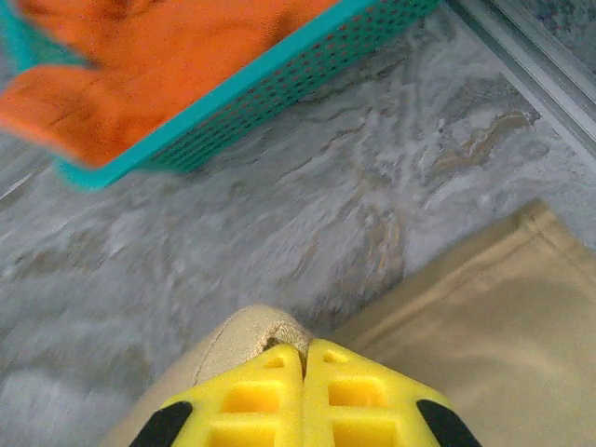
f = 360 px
- depth of the point at [199, 401]: 6.4 cm.
- distance between the point at [50, 423] and the point at [528, 163]: 46.7 cm.
- the point at [196, 137] distance from viewpoint: 27.3 cm.
- distant one of the point at [50, 423], the point at [526, 326]: The point at [50, 423].
